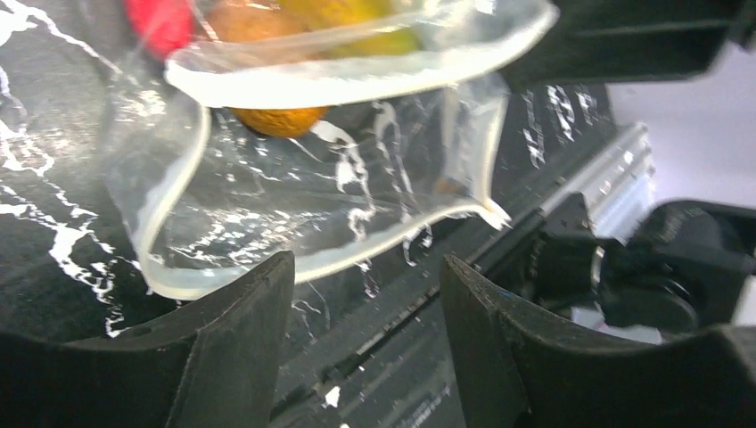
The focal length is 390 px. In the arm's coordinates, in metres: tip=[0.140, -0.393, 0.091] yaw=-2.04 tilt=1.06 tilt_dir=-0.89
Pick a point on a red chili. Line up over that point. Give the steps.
Red chili: pixel (161, 20)
Spot straight below the gripper: (281, 254)
Error right in the image ≈ -0.065 m
Error up in the image ≈ 0.100 m
Image right, in the arm's axes = (cos(yaw), sin(yaw)) = (cos(-2.04), sin(-2.04)) = (-0.452, -0.892)
Image up, in the arm's axes = (-sin(yaw), cos(yaw)) = (0.892, -0.452)
Move = error right × image right + error up × image up = -0.065 × (-0.452, -0.892) + 0.100 × (0.892, -0.452) = (0.119, 0.013) m
New position = tip + move = (0.140, -0.393) + (0.119, 0.013) = (0.259, -0.380) m
Length of the move = √(0.119² + 0.013²) = 0.120 m
Already lined up (within 0.02 m)? 0.120 ≥ 0.02, so no
